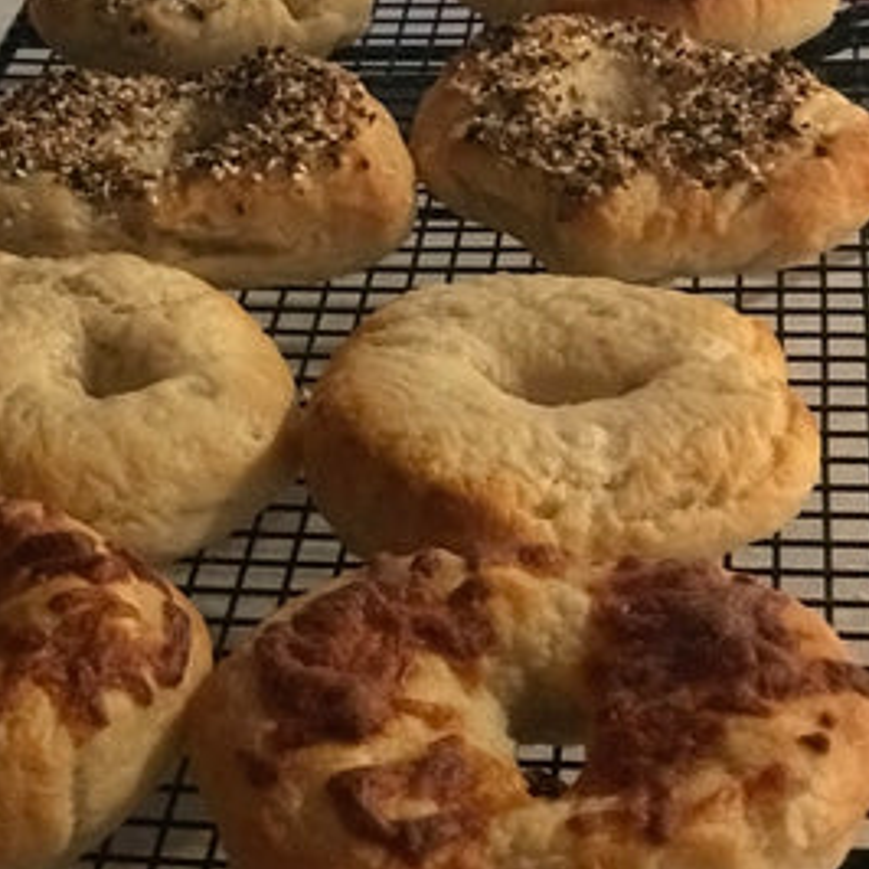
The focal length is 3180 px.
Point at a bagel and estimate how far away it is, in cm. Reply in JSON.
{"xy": [560, 419], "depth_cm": 67.1}
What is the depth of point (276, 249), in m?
0.77
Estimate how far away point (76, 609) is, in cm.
60.8
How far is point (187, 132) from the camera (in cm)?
80.3
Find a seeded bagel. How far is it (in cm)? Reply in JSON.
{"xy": [178, 168], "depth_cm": 77.9}
